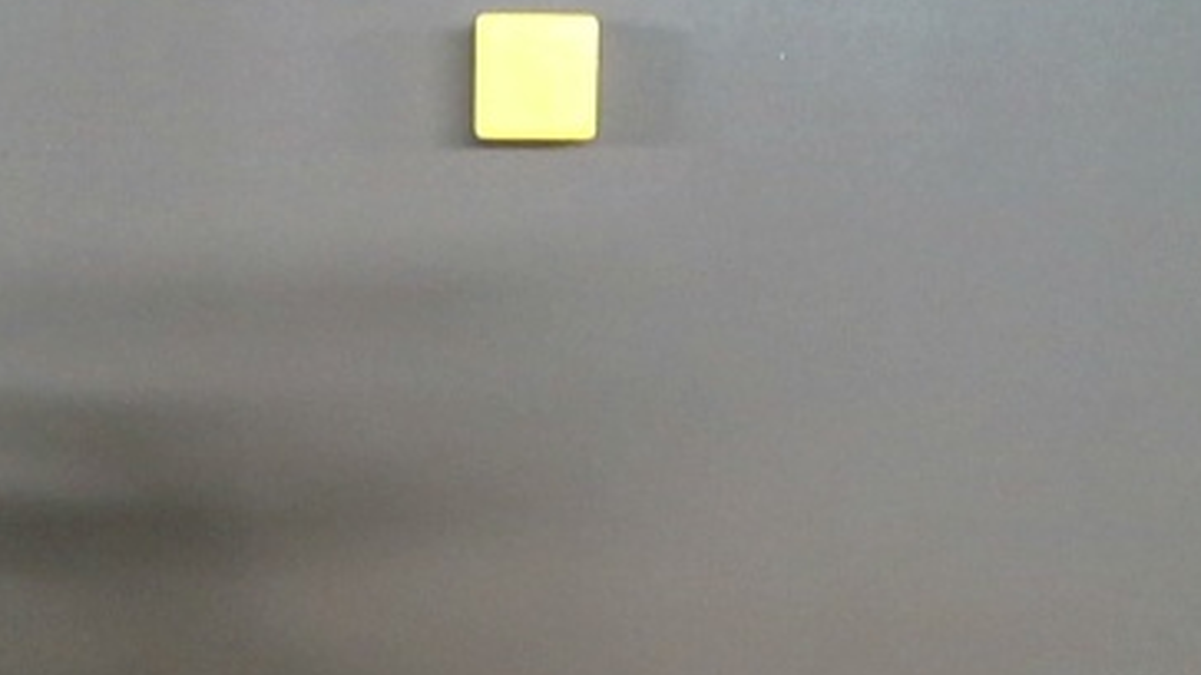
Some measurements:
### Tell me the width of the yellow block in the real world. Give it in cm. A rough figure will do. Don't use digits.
five centimetres

